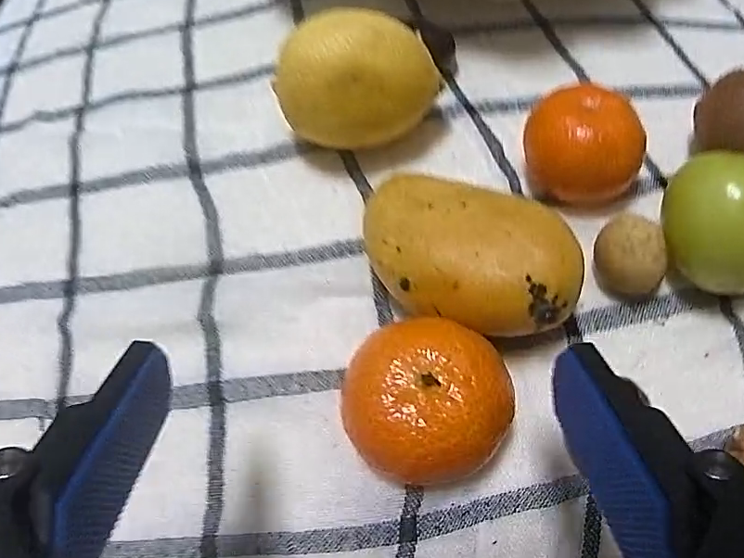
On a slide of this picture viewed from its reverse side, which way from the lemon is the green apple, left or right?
Left
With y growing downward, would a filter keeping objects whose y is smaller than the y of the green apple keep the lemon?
Yes
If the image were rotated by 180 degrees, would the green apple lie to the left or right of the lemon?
Left
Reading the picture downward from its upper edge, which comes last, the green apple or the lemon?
The green apple
